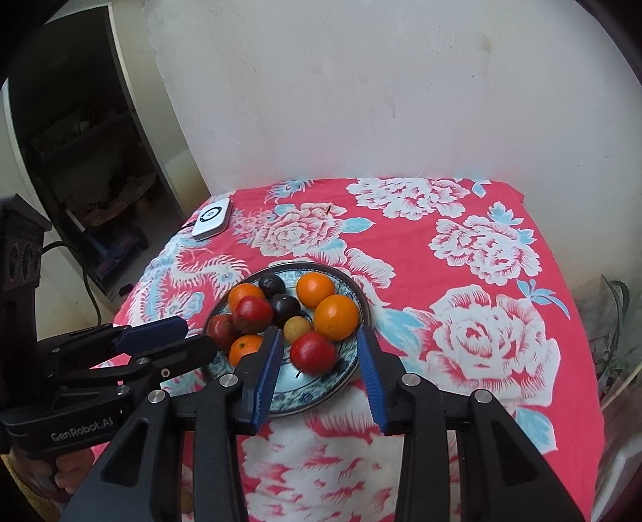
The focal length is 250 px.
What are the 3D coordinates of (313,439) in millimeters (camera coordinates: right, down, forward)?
(-6, 110, 133)

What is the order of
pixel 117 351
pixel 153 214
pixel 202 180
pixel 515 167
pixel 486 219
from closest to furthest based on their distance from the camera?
pixel 117 351 → pixel 486 219 → pixel 515 167 → pixel 202 180 → pixel 153 214

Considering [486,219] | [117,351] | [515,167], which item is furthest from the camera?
[515,167]

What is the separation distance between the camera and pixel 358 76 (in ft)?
0.838

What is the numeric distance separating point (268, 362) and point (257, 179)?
1.288 feet

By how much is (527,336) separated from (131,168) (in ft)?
11.631

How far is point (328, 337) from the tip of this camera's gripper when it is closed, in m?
0.040

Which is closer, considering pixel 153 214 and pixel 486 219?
pixel 486 219

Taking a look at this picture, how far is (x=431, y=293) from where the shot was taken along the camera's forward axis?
7.77 inches

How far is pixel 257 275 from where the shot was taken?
0.796ft

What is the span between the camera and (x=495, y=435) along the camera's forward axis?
0.048 m

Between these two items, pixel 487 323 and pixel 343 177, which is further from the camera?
pixel 343 177

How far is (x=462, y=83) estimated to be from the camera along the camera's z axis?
219 mm

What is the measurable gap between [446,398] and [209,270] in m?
0.292

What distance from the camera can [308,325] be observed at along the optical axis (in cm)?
17.8

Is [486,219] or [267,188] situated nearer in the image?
[486,219]

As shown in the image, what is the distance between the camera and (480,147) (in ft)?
0.904

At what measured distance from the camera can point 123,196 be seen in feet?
6.653

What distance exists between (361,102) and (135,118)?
1.419 meters

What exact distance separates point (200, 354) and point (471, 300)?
8.12 inches

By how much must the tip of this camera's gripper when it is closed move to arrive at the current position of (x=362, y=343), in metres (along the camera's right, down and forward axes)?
(0.017, -0.004, -0.023)

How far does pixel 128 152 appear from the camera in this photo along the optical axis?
2.090 metres

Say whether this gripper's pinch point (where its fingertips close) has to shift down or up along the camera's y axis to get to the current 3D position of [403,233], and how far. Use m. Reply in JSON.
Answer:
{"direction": "up", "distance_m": 0.077}

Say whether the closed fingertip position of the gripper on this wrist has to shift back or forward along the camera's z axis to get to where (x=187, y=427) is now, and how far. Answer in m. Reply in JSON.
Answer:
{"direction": "back", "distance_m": 0.068}

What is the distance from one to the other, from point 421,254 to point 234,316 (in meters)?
0.182

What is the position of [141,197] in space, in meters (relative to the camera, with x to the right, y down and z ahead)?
(-1.986, -0.798, 2.106)

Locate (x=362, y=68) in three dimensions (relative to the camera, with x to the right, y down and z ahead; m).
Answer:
(0.054, -0.270, 0.245)
